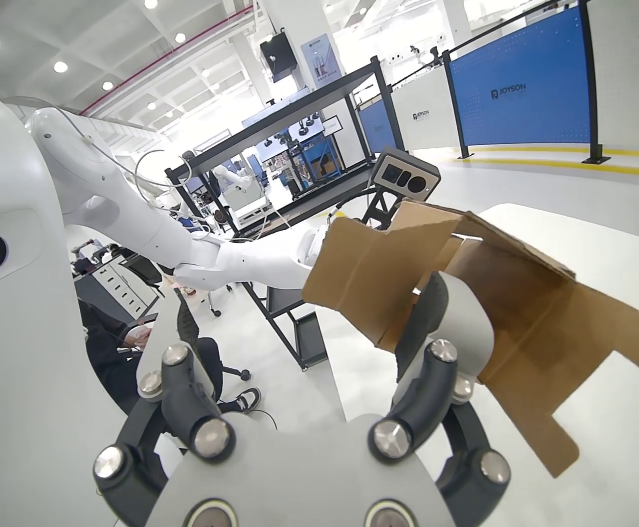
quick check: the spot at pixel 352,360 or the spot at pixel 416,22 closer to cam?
spot at pixel 352,360

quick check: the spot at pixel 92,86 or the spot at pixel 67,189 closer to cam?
spot at pixel 67,189

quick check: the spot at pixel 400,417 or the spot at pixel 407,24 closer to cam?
spot at pixel 400,417

